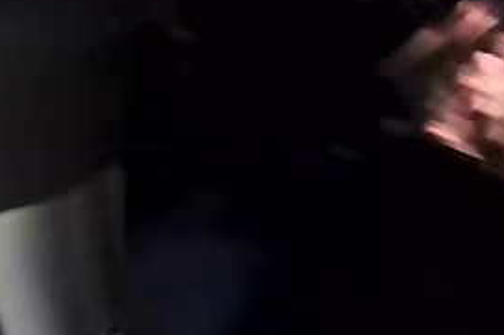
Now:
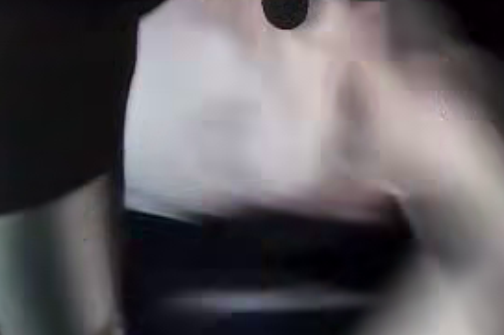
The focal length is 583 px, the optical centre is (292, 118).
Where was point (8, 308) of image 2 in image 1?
on the gripper
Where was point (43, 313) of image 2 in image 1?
on the gripper
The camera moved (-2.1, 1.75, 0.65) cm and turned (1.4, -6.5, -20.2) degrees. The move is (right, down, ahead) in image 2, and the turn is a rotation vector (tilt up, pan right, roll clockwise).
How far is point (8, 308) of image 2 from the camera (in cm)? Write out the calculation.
Match in image 1: it moves with the camera, so can't triangulate
Depth ≈ 6.9 cm
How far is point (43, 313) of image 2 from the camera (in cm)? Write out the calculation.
Match in image 1: it moves with the camera, so can't triangulate
Depth ≈ 7.1 cm
